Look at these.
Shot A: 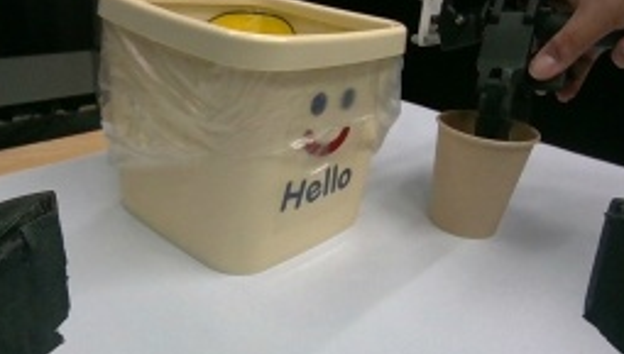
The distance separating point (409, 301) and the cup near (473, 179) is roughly 11 cm.
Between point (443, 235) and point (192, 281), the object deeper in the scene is point (443, 235).
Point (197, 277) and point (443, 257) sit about 17 cm from each other.
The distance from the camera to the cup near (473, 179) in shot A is 39 cm.
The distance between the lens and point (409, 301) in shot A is 33 cm.
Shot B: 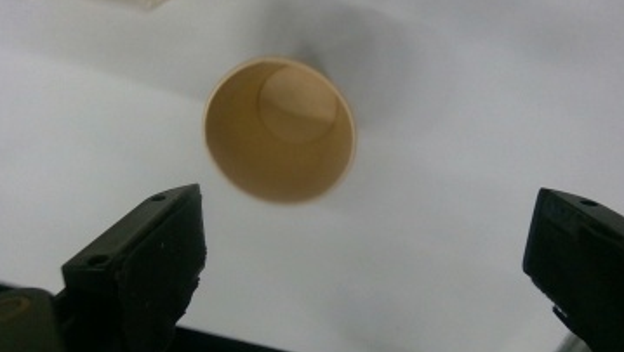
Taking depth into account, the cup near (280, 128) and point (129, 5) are 12 cm apart.
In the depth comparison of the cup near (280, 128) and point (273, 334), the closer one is the cup near (280, 128).
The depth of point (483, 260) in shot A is 38 cm.
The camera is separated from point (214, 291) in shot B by 33 cm.
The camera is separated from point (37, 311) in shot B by 5 cm.
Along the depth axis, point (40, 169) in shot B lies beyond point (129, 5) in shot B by 5 cm.
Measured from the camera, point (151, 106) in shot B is 27 cm away.
